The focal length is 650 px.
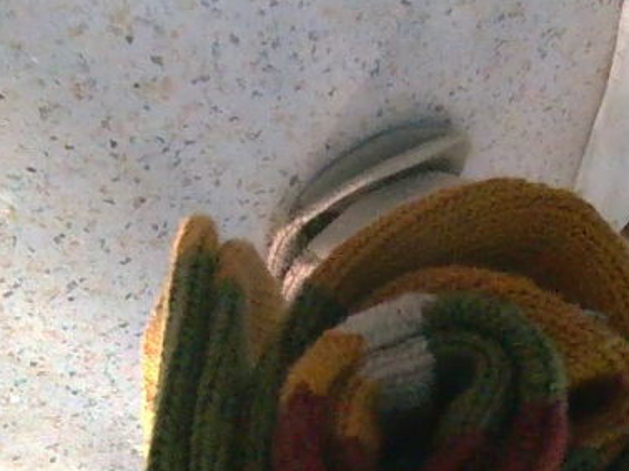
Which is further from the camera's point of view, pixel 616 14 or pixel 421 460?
pixel 616 14

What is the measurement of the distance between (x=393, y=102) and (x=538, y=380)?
0.556 ft

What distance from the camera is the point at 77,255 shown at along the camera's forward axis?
203mm

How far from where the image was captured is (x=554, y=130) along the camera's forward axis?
0.903 ft

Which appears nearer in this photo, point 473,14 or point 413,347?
point 413,347

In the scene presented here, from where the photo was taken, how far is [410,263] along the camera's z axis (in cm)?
7.5

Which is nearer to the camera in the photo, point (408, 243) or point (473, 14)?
point (408, 243)

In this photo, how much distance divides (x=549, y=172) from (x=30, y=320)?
226 mm

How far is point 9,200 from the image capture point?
179 mm

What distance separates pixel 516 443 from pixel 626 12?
0.740 ft

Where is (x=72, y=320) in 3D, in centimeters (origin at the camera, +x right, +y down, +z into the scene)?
(-8.1, 2.9, 22.2)

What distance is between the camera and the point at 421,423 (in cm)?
6.7

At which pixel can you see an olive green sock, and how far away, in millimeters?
(420,456), 66 millimeters

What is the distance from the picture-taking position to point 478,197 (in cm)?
7.2

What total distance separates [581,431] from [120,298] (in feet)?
0.614

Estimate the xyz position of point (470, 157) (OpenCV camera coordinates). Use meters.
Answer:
(0.063, -0.031, 0.261)

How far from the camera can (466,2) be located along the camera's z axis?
20.3cm

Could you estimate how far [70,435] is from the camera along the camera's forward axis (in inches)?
10.52
